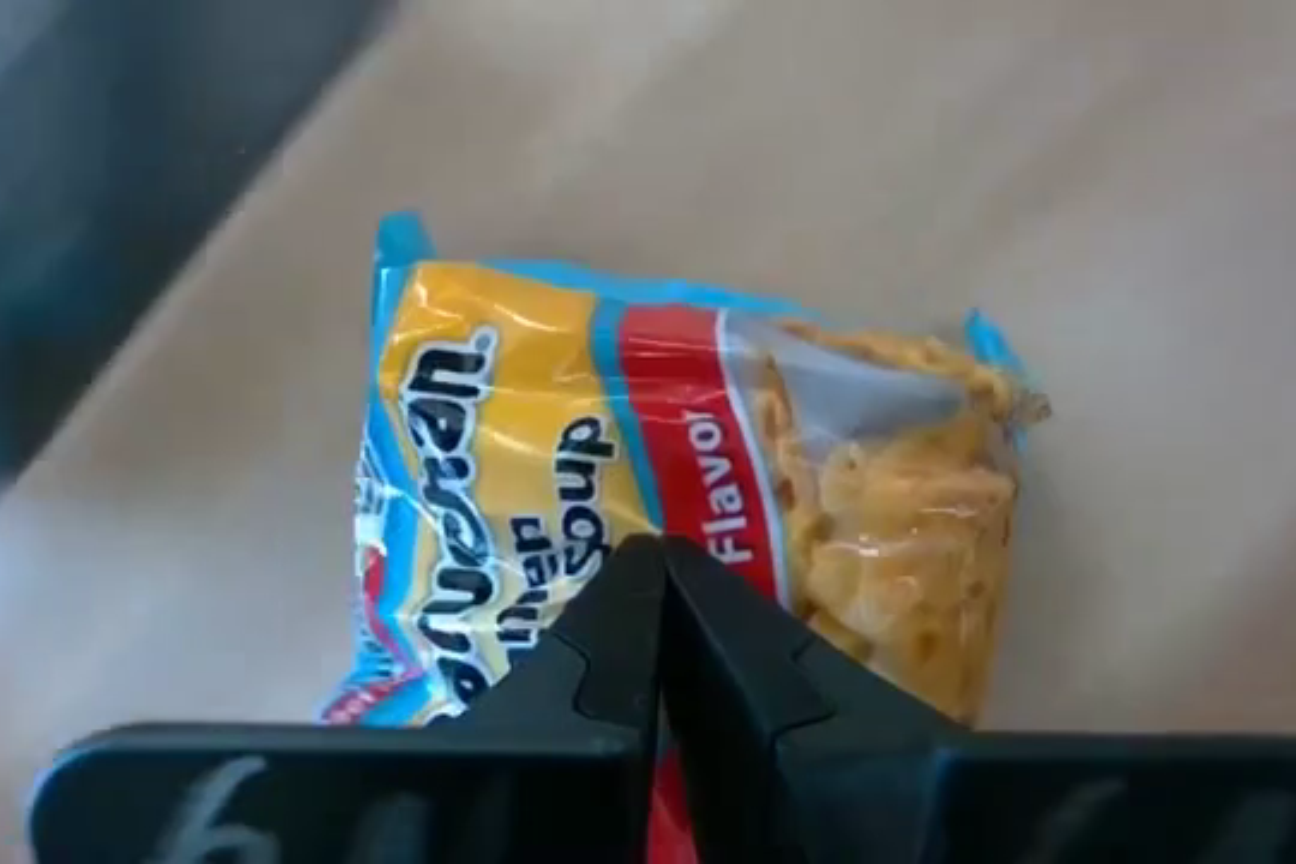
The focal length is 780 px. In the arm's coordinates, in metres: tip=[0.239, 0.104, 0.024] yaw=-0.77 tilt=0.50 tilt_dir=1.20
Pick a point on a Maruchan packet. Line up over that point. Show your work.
Maruchan packet: pixel (661, 519)
Going straight down, the gripper lands at: (691, 562)
Gap right in the picture ~ -0.001 m
Gap up in the picture ~ 0.008 m
Picture right, in the arm's axes = (cos(yaw), sin(yaw)) = (cos(-0.77), sin(-0.77)) = (0.718, -0.696)
Picture up, in the arm's axes = (-sin(yaw), cos(yaw)) = (0.696, 0.718)
Move = gap right * picture right + gap up * picture up = -0.001 * (0.718, -0.696) + 0.008 * (0.696, 0.718) = (0.005, 0.006) m
New position = tip + move = (0.239, 0.104) + (0.005, 0.006) = (0.244, 0.110) m
Length of the move = sqrt(0.005**2 + 0.006**2) = 0.008 m
Lined up before the move (within 0.02 m)? 0.008 < 0.02, so yes
